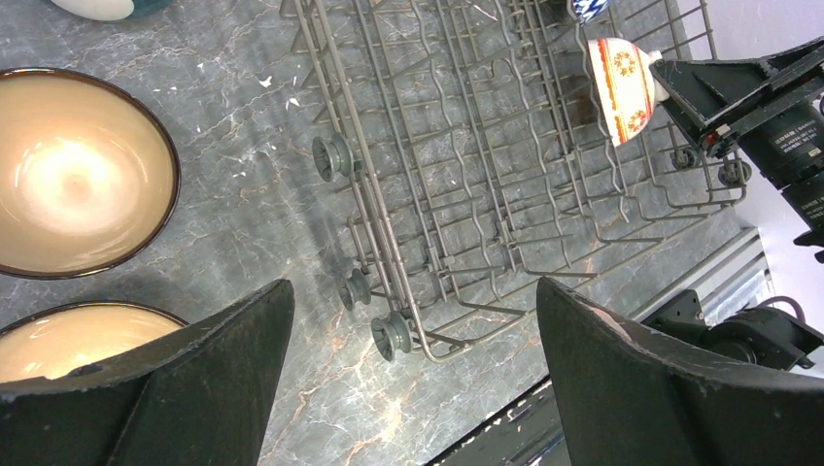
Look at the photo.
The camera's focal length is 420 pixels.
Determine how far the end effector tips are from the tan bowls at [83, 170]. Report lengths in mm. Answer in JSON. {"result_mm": 245}
